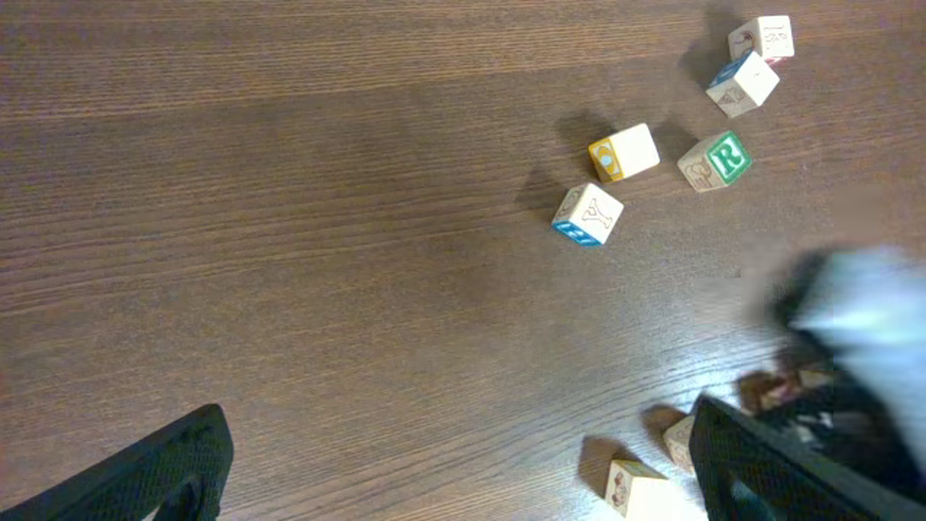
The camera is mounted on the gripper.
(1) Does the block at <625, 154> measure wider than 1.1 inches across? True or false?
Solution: True
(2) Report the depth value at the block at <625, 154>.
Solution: Around 31.7 centimetres
